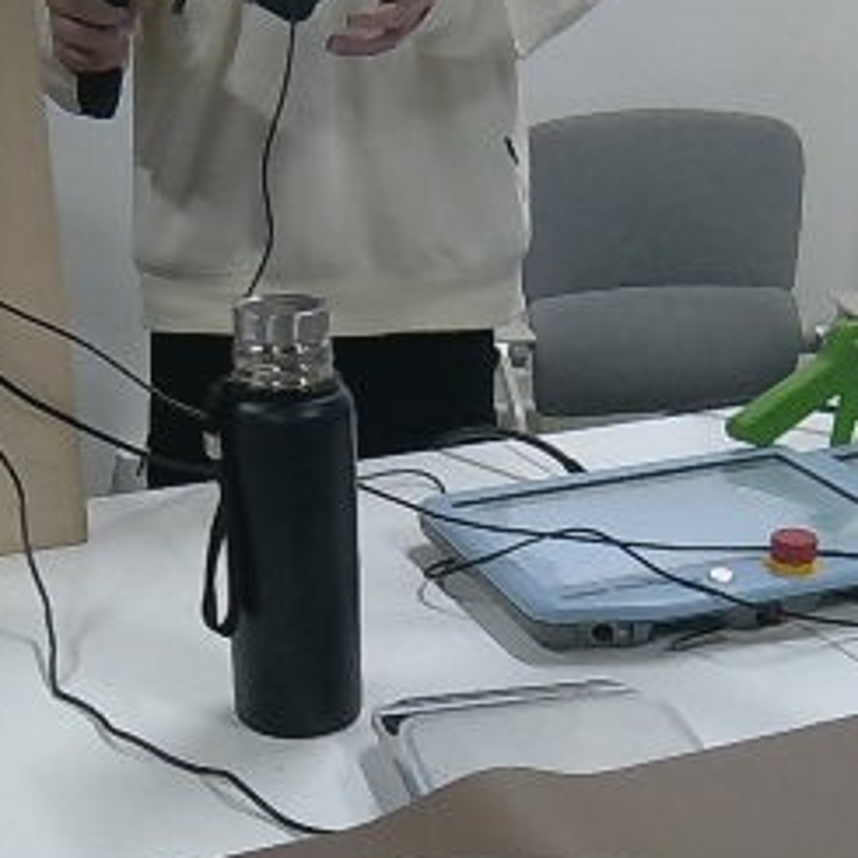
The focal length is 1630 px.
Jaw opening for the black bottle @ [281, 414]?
68 millimetres
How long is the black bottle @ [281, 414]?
231 millimetres
